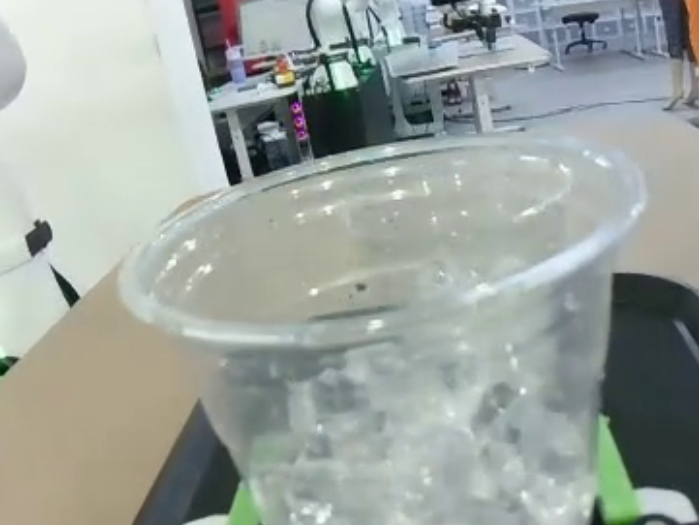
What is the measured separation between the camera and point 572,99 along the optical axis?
473.5cm

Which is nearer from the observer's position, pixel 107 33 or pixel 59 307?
pixel 59 307

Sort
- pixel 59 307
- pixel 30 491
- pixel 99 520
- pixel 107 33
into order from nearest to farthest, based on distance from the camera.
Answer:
1. pixel 99 520
2. pixel 30 491
3. pixel 59 307
4. pixel 107 33

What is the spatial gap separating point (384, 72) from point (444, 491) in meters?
3.508

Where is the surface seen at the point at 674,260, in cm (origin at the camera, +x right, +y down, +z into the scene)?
(19.7, 0.0, 39.7)

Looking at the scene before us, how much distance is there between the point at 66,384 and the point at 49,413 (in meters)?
0.036

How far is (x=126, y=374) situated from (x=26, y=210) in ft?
1.304

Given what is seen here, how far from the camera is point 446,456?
9.1cm

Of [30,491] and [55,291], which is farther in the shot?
[55,291]

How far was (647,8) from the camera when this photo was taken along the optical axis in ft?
16.445

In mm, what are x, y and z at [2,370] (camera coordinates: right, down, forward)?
(-358, 114, 667)

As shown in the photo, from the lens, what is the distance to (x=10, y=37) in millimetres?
715

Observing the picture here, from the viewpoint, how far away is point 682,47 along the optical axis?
4.299 meters

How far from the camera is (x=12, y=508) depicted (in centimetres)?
30.4

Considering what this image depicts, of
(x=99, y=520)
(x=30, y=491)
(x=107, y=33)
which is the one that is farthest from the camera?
(x=107, y=33)

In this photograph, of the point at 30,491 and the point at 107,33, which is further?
the point at 107,33

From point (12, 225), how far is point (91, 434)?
0.431 metres

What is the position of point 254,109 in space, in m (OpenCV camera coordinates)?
(-0.421, -0.672, 3.046)

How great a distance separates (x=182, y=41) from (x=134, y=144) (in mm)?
330

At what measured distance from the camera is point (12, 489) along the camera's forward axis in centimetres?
32.0

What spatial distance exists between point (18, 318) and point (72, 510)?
0.481 m

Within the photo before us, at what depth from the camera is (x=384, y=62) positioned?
11.667ft

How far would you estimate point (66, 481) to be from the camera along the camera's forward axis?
12.54 inches
